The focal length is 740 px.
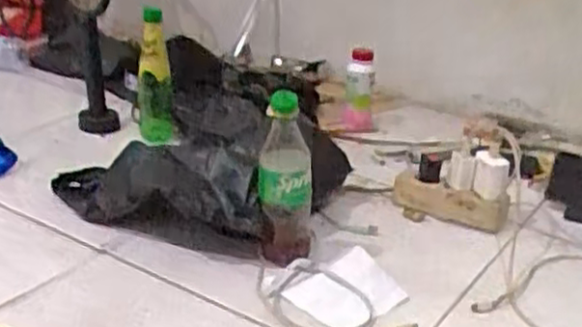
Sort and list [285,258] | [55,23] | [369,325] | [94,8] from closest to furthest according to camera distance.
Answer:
[369,325], [285,258], [94,8], [55,23]

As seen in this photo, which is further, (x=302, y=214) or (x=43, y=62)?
(x=43, y=62)

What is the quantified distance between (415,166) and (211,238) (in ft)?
1.240

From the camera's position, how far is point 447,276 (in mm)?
883

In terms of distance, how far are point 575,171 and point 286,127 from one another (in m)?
0.487

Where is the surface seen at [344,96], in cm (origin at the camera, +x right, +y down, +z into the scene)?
(9.6, -12.0, 133.8)

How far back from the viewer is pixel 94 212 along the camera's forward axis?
98.4 centimetres

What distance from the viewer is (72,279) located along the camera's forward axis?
85.7 centimetres

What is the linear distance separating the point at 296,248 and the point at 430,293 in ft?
0.534

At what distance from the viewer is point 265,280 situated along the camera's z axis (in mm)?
857

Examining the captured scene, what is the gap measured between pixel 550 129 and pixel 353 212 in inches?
20.81

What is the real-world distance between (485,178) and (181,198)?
402 mm

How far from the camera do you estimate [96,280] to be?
2.807 ft

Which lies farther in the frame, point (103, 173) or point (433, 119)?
point (433, 119)

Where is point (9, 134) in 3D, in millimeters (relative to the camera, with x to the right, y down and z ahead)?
(-501, -51, 1311)

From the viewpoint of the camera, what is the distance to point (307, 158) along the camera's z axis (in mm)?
817

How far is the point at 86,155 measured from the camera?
3.958 ft

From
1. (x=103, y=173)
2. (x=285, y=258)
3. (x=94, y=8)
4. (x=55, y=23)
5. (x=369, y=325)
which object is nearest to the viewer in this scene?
(x=369, y=325)

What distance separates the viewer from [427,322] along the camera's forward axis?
79.4 cm

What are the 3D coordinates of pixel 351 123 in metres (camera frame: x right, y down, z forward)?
(0.109, -0.071, 1.322)

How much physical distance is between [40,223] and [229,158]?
0.910 ft

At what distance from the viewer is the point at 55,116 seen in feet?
4.245

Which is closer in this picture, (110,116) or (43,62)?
(110,116)
